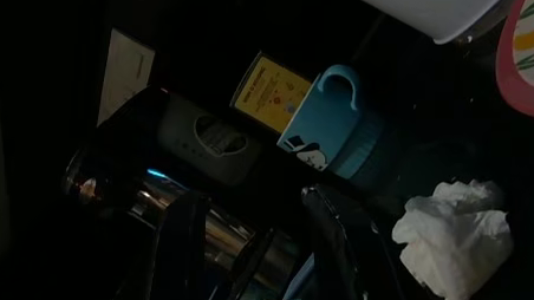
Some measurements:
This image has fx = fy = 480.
What's the distance to the blue mug seen at [332, 132] from the camera position? Measure in cm. A rough figure will do. -> ~47 cm
The blue mug seen at [332, 132] less wide than 3 cm? Reply YES or NO. -> NO
